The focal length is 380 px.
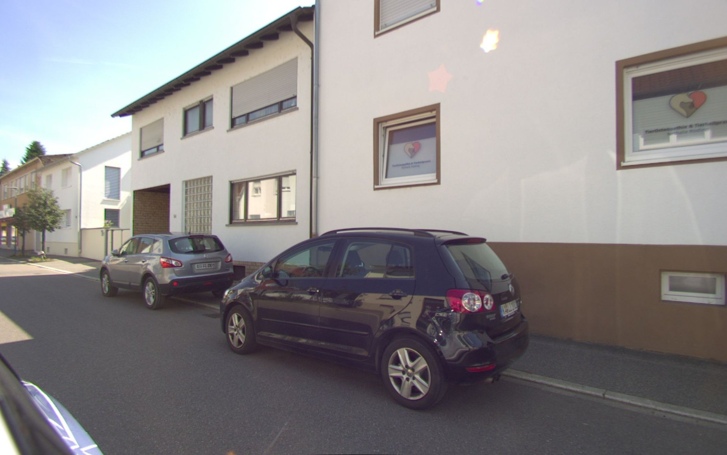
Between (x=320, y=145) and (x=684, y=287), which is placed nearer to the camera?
(x=684, y=287)

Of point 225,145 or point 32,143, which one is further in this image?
point 32,143

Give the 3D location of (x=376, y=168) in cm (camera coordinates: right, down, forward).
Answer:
(36, -110, 740)

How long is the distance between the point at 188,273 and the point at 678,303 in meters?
8.07

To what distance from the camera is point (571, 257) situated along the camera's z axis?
205 inches

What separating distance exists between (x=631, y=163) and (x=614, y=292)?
162cm

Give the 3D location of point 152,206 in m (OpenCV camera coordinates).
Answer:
(-9.08, -0.84, 16.73)

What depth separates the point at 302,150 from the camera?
30.2 ft

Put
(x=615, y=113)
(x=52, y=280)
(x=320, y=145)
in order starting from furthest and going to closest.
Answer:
(x=52, y=280), (x=320, y=145), (x=615, y=113)

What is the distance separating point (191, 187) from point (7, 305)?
5977 mm

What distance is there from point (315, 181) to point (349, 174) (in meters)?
1.02

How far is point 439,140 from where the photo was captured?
6926 mm

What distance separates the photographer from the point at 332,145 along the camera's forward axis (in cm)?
818

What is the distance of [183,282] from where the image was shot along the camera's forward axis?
7.71 m

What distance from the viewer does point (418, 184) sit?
6794 mm

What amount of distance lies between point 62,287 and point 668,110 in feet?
47.0

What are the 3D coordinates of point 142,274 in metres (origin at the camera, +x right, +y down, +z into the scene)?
(-4.67, 1.02, 8.19)

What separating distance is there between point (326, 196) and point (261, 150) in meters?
3.12

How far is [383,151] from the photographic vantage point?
7474 mm

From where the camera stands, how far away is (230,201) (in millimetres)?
11319

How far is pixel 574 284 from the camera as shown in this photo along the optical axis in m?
5.17

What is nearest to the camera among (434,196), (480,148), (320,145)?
(480,148)

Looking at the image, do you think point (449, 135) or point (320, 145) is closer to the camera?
point (449, 135)
